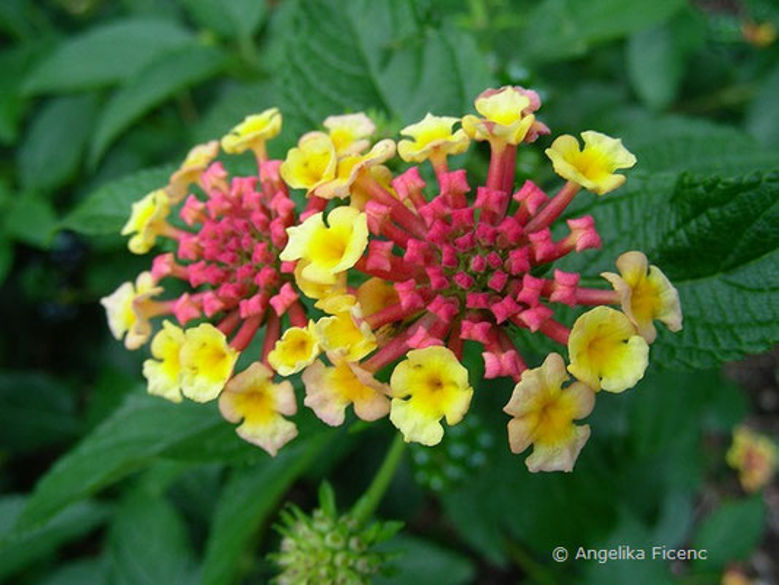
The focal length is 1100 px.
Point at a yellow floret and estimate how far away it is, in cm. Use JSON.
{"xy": [548, 417], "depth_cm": 9.9}
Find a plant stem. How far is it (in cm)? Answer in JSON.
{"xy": [379, 481], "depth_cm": 12.8}
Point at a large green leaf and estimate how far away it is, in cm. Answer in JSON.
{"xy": [119, 451], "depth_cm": 12.1}
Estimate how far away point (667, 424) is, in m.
0.17
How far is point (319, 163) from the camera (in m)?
0.11
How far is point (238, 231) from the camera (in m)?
0.11
